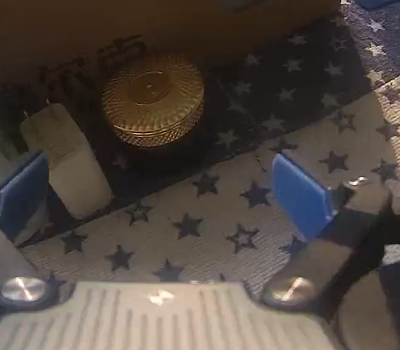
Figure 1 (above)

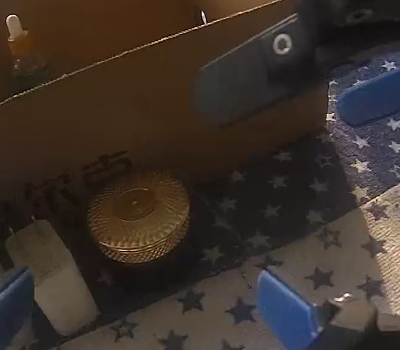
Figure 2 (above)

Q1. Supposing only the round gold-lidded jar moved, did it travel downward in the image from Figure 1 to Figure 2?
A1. yes

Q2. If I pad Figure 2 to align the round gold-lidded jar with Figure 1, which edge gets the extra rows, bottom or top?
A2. bottom

